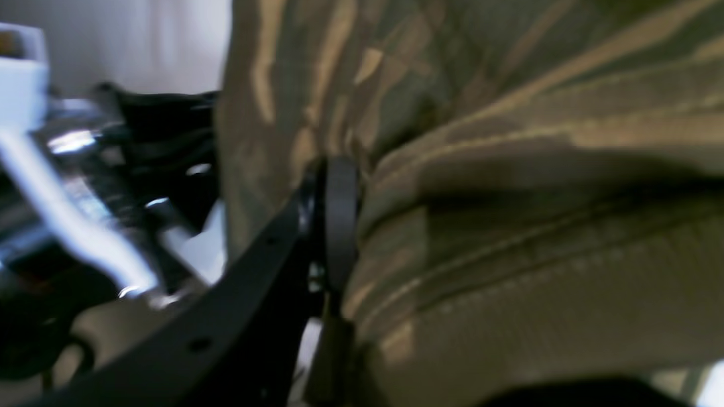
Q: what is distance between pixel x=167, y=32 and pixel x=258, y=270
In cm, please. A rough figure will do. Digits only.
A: 29
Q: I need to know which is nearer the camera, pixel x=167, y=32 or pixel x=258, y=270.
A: pixel x=258, y=270
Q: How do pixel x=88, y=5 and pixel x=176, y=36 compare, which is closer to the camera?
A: pixel x=176, y=36
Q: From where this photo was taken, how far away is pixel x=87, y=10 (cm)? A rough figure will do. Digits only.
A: 36
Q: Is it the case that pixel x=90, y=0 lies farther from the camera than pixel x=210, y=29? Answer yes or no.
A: Yes
